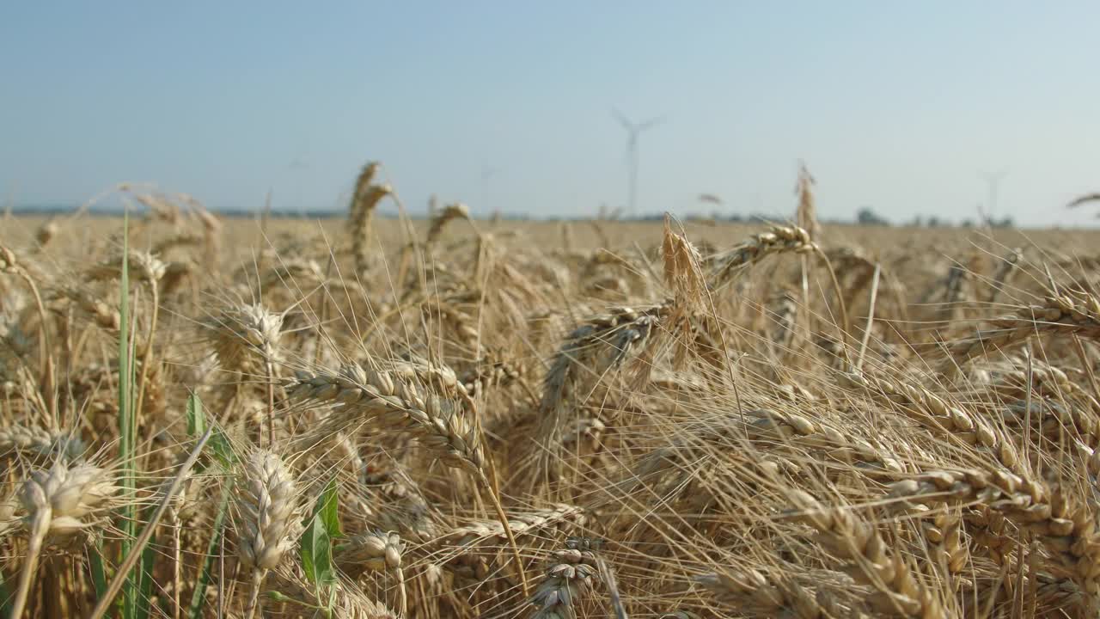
need distance the green leaf at (321, 537) to the dry wheat stalk at (759, 251)
1: 0.450 m
2: 0.320 m
3: 0.161 m
4: 0.227 m

2

Estimate the true distance between the surface at (381, 398) and the surface at (780, 237).
1: 0.291 m
2: 0.146 m

1

Please report the distance between the lens and the green leaf at (321, 537).
1: 0.361 m
2: 0.760 m

1

How much distance separates the camera from the dry wheat stalk at (759, 251)?
1: 0.274 m
2: 0.135 m
3: 0.554 m
4: 0.067 m

3

Quick one: the surface at (813, 436) or the surface at (780, 237), which is farther out from the camera?
1: the surface at (780, 237)
2: the surface at (813, 436)

1

When you look at this photo, can you tell me which of the two, the surface at (381, 398) or the surface at (505, 395), is positioned farther away from the camera that took it?
1: the surface at (505, 395)
2: the surface at (381, 398)

1

How far is the surface at (813, 436) to the surface at (505, 395)?
1: 0.541 m
2: 1.022 m
3: 0.152 m
4: 0.287 m

4

